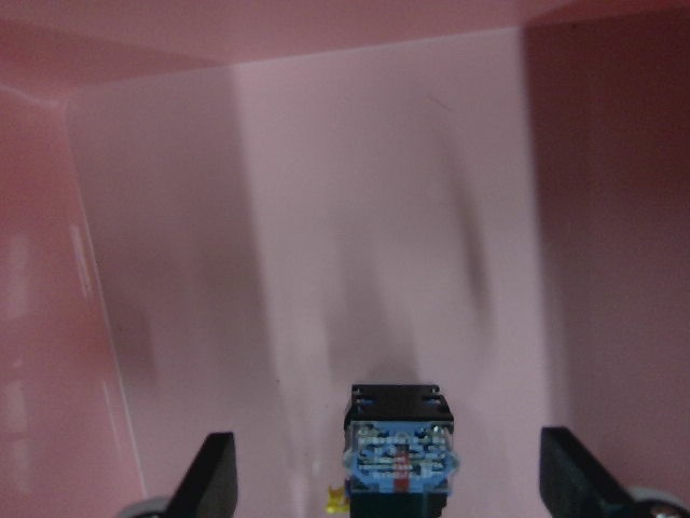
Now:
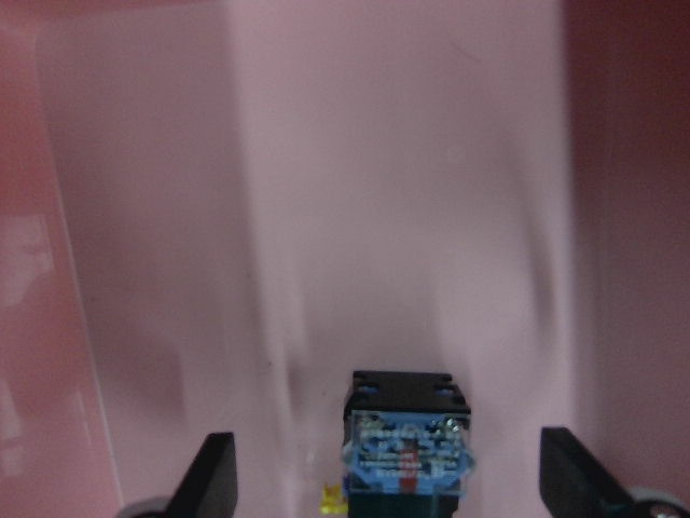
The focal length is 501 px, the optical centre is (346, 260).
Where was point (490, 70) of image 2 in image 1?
[462, 121]
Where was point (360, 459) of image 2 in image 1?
[359, 463]
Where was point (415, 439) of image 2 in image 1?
[406, 445]
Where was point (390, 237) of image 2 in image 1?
[380, 267]
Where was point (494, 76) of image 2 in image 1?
[466, 126]
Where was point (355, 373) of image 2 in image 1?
[353, 387]
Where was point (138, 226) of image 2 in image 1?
[158, 263]
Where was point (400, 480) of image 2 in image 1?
[394, 481]
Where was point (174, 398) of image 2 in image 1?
[192, 415]
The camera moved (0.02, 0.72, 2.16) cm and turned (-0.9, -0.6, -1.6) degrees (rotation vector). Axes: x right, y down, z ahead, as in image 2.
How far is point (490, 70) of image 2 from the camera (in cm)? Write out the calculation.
In image 1: (462, 121)
Lens distortion: small
With the camera's turn undone = (462, 121) rotated by (0.9, 0.6, 1.6) degrees = (472, 116)
Disparity in y = 116 - 70 = 46 px
Pixels from centre = 116 - 260 = -144 px
Depth = (focal length * move down - pixels from centre * move ahead) / disparity = (501 * 0.72 - (-144) * 2.16) / 46 = (360.72 - (-311.04)) / 46 = 671.76 / 46 = 14.6 cm
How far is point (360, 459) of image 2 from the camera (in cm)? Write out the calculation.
In image 1: (359, 463)
Lens distortion: small
With the camera's turn undone = (359, 463) rotated by (0.9, 0.6, 1.6) degrees = (359, 454)
Disparity in y = 454 - 459 = -5 px, too small to triangulate
Depth by eye ~ 13.8 cm
